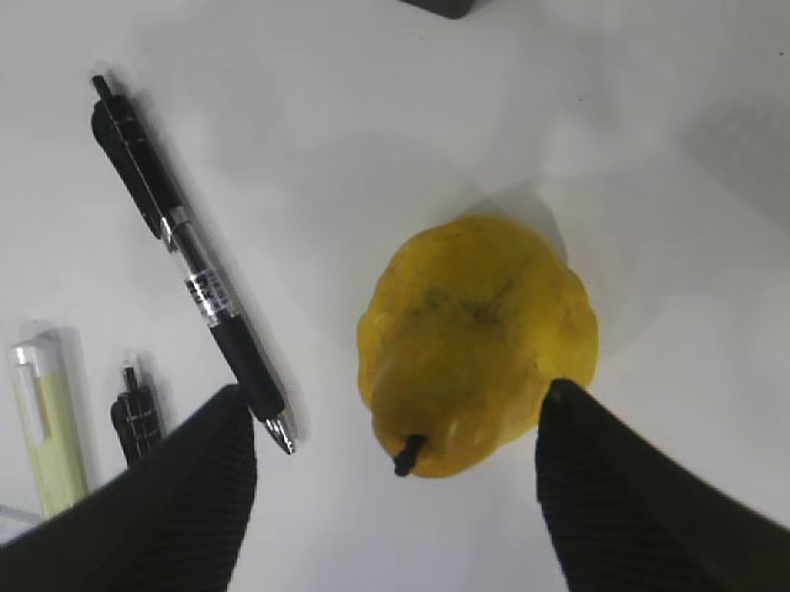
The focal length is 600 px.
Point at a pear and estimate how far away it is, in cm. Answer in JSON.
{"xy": [475, 338], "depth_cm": 14.9}
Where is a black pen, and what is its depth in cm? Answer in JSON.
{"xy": [185, 265], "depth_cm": 21.4}
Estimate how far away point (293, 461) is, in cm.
22.9
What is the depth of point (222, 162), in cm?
21.6
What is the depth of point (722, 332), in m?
0.21
